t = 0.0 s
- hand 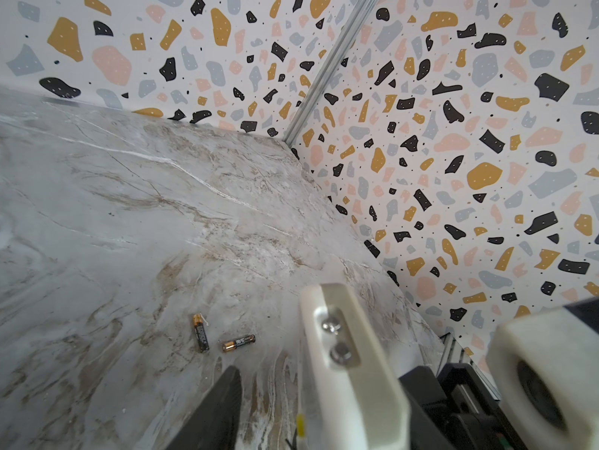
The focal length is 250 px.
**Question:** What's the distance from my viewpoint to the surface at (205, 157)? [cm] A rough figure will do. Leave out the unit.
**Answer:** 54

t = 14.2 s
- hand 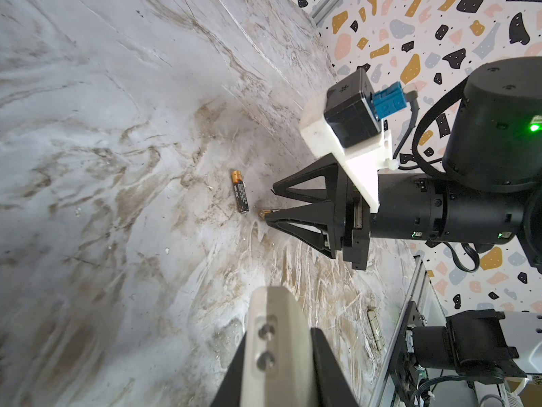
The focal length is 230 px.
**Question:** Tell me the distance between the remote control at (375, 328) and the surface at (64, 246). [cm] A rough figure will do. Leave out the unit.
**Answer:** 39

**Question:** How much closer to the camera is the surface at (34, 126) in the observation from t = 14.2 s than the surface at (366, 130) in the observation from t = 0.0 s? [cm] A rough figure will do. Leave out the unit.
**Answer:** 57

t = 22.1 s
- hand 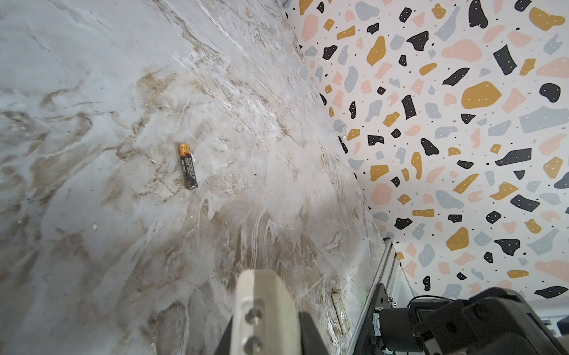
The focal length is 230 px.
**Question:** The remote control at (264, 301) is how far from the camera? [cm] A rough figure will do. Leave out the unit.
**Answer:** 7

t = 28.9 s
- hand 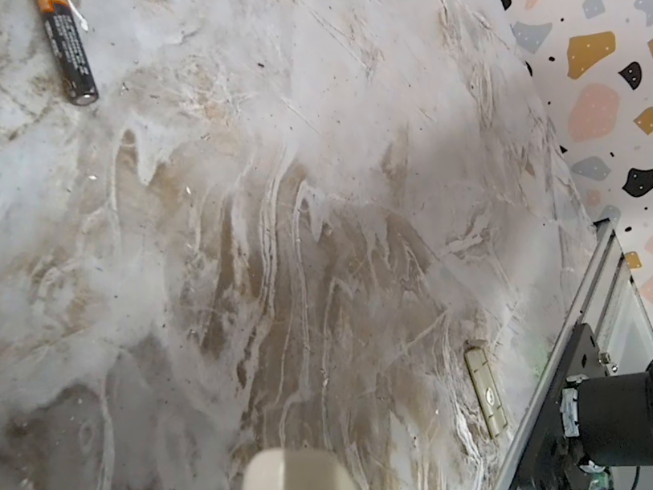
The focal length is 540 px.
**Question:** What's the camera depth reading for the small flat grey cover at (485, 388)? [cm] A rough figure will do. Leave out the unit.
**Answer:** 35

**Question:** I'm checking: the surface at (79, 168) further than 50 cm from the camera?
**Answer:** No.

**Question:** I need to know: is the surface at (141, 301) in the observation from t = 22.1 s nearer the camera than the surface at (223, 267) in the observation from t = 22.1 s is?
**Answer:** Yes.

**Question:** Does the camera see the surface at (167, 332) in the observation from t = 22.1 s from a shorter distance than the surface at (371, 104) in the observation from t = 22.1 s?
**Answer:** Yes.

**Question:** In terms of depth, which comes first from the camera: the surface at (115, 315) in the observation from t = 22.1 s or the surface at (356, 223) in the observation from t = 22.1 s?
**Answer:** surface at (115, 315) in the observation from t = 22.1 s

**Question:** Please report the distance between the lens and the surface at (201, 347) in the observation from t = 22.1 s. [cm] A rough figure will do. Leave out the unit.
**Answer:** 18

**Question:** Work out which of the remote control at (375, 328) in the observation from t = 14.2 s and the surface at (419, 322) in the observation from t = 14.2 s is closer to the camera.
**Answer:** remote control at (375, 328) in the observation from t = 14.2 s

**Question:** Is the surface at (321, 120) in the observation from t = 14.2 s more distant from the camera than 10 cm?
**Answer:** Yes.

